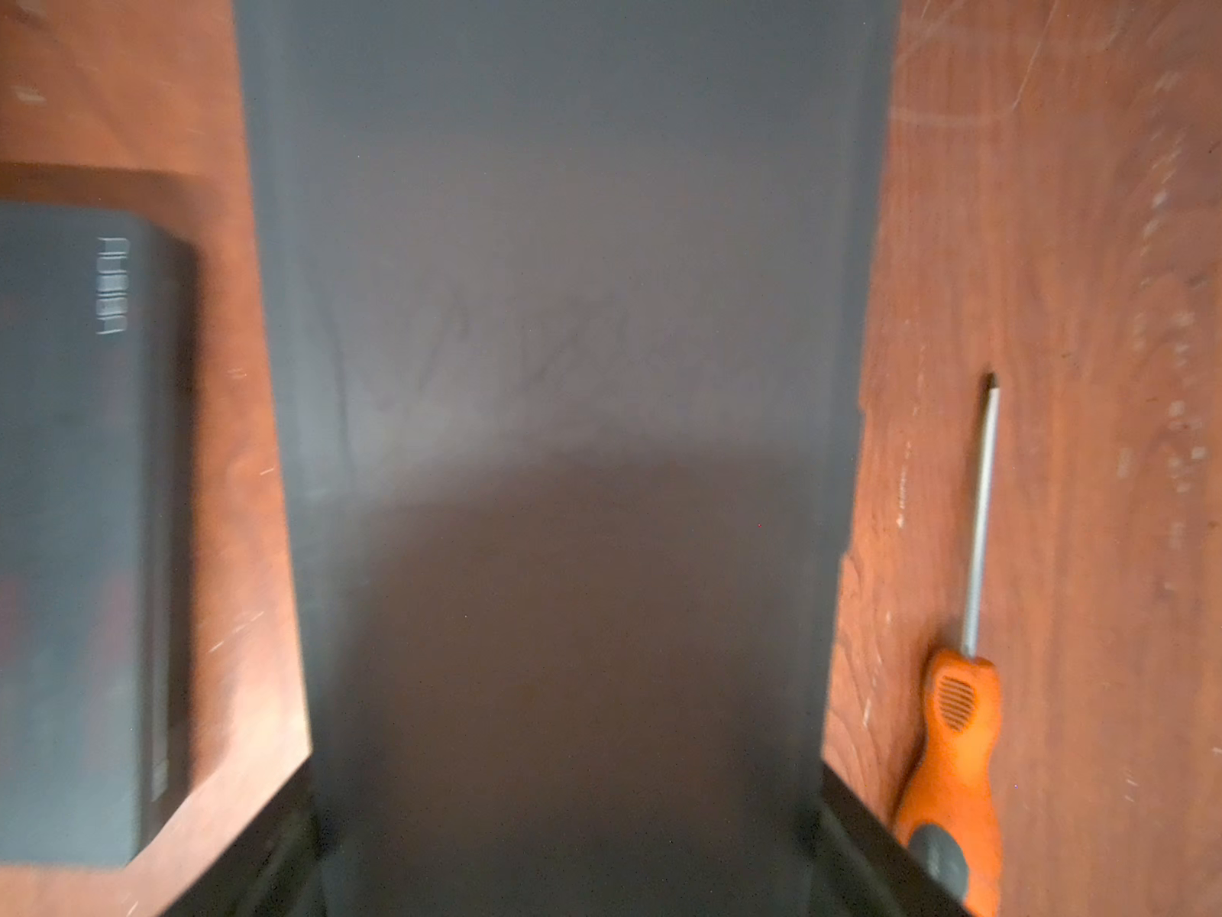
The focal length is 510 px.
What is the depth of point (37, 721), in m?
0.163
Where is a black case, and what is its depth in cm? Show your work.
Location: (58, 431)
Opposite edges: (53, 862), (59, 206)
Apparent span = √((59 - 53)² + (862 - 206)²) = 656 px
Real span ≈ 19.1 cm
Distance from the camera = focal length · real span / apparent span = 510 · 19.1 / 656 = 14.8 cm
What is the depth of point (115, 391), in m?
0.157
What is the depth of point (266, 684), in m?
0.187
